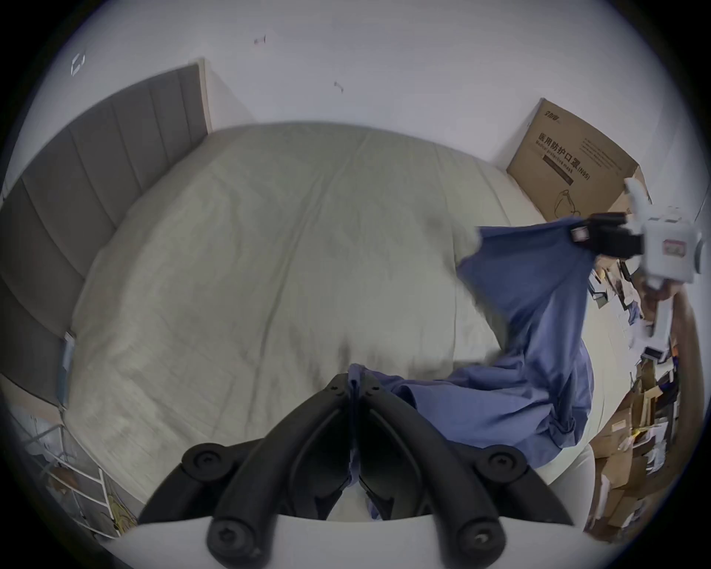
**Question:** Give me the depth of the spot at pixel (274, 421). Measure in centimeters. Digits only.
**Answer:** 19

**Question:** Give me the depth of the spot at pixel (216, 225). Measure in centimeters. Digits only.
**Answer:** 33

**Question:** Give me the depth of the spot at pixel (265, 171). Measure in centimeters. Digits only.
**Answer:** 44

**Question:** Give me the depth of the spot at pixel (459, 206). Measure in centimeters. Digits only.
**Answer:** 47

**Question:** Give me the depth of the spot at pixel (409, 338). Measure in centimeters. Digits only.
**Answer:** 27

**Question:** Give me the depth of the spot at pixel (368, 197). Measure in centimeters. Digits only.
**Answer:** 42

